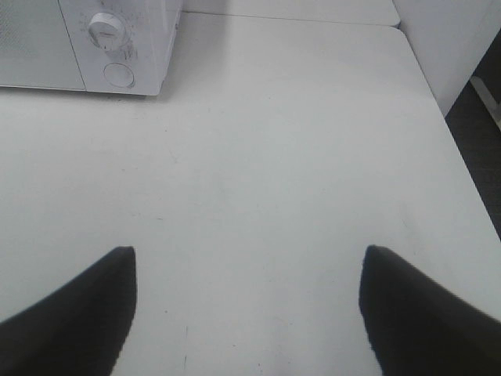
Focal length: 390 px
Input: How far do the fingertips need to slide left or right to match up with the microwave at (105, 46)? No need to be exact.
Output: 152 millimetres to the left.
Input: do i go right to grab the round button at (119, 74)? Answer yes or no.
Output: No.
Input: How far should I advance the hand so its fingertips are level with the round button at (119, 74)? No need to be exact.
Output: Around 394 millimetres.
